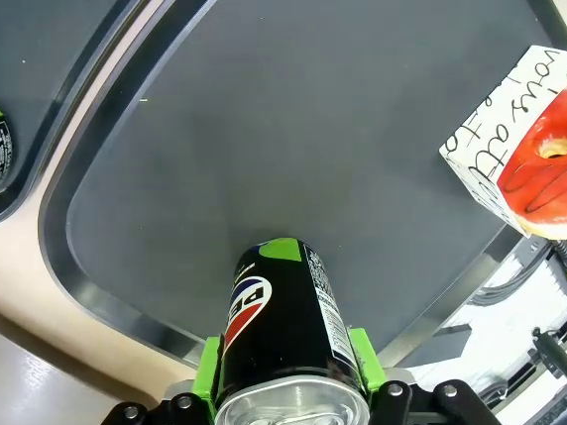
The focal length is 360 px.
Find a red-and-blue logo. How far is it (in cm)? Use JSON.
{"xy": [251, 294], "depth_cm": 14.3}
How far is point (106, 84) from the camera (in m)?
0.15
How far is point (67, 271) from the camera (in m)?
0.19
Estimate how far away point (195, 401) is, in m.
0.09
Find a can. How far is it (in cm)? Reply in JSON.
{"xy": [293, 413], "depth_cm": 9.7}
